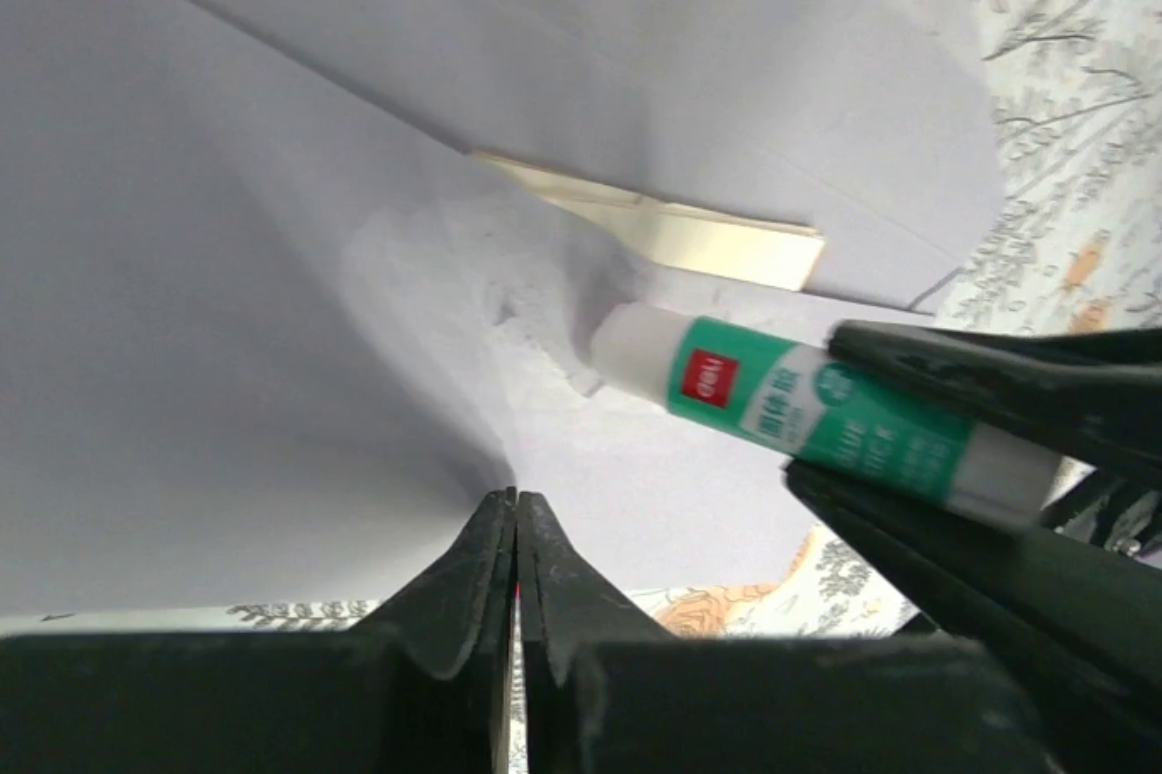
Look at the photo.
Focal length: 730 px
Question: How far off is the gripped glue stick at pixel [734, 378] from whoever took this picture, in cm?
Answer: ~12.4 cm

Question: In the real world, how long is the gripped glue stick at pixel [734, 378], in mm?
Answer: ~78 mm

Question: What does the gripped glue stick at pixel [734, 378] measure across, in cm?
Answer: ~1.7 cm

